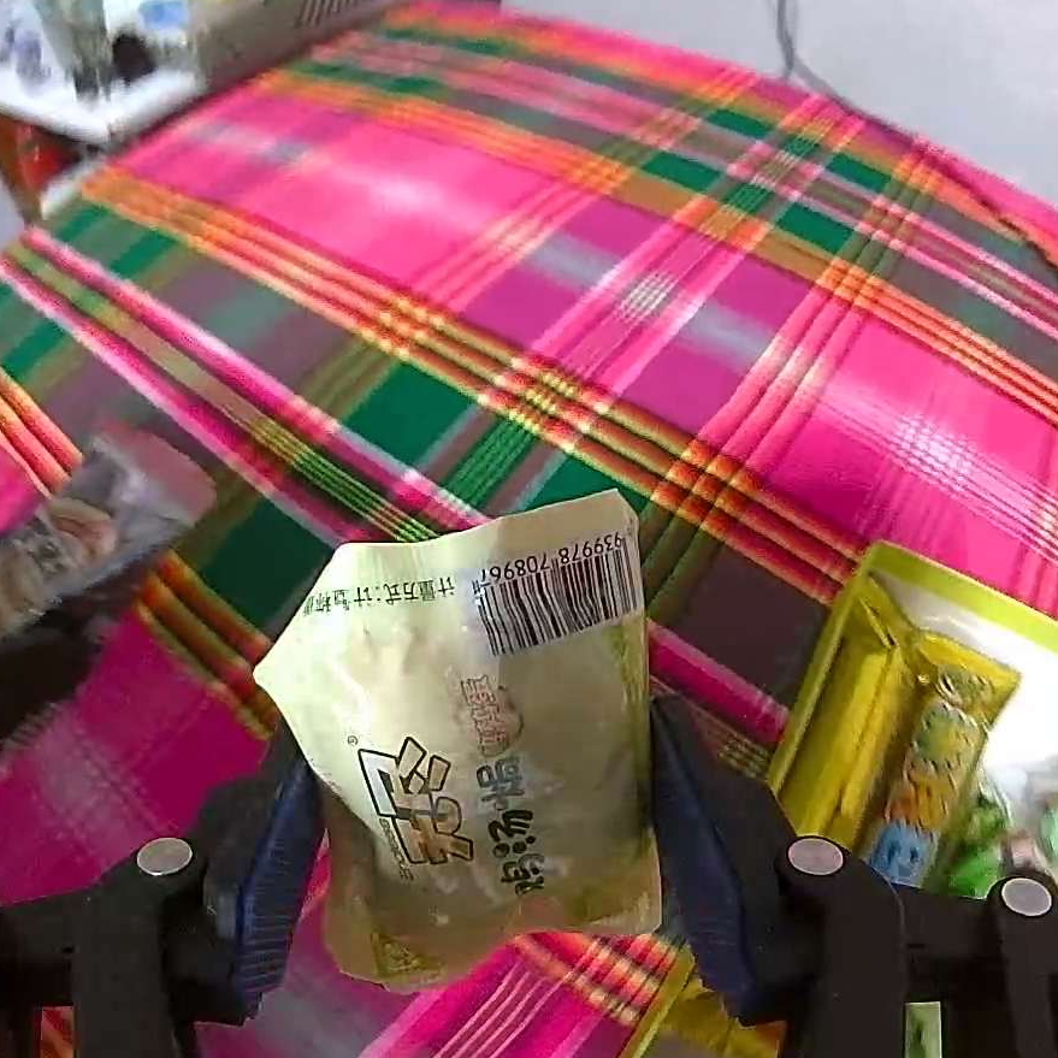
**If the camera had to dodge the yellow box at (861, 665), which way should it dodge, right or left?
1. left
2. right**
1

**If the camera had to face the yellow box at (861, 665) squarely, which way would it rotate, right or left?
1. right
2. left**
1

